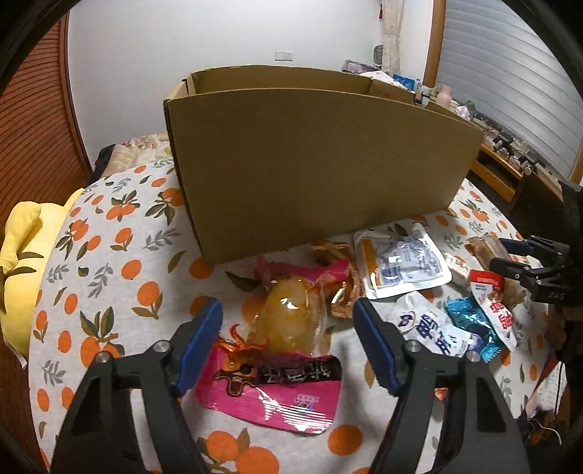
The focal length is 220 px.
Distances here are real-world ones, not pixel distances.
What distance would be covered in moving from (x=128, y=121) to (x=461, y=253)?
2187mm

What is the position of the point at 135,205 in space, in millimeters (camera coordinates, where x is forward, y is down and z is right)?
(207, -42, -175)

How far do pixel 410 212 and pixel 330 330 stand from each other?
6.21 inches

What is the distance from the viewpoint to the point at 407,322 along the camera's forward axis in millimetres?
126

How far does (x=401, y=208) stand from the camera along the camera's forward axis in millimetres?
202

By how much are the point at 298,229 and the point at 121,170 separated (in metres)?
0.832

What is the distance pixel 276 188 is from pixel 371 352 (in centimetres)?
10.1

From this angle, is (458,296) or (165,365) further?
(458,296)

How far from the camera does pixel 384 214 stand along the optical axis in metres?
0.197

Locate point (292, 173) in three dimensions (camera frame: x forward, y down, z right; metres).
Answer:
(0.126, -0.040, 0.002)

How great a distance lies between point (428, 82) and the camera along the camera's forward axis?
1253 mm

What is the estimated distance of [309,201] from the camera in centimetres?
14.8

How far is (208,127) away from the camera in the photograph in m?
0.088

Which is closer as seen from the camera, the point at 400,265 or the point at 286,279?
the point at 286,279

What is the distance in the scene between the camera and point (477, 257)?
0.190 m

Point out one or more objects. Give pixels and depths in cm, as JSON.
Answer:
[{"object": "gold-wrapped snack", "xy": [339, 292], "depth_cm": 13.5}, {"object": "white-and-blue pouch", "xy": [401, 266], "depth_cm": 16.2}, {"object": "yellow-orange snack", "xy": [288, 321], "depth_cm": 10.6}, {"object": "pink packet", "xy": [277, 390], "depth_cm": 10.5}]

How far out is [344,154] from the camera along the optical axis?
127 millimetres

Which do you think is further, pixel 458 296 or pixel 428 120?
pixel 458 296
